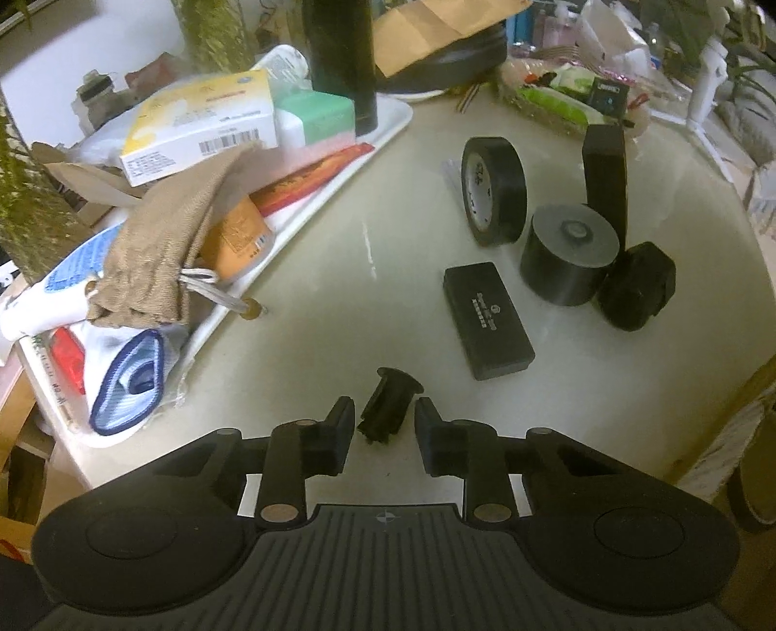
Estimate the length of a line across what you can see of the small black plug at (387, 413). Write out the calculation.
True span ≈ 3.5 cm
Edge pixels: (378, 441), (403, 372)
Span in the image = sqrt((403 - 378)^2 + (441 - 372)^2) = 73 px
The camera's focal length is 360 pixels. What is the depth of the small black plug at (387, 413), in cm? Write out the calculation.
Depth = focal length * true span / span in the image = 360 * 3.5 / 73 = 17.3 cm
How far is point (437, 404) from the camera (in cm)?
18.4
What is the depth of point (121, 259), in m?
0.157
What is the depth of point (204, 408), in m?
0.187
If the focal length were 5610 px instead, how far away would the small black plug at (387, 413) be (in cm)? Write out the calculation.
Depth = focal length * true span / span in the image = 5610 * 3.5 / 73 = 269.0 cm
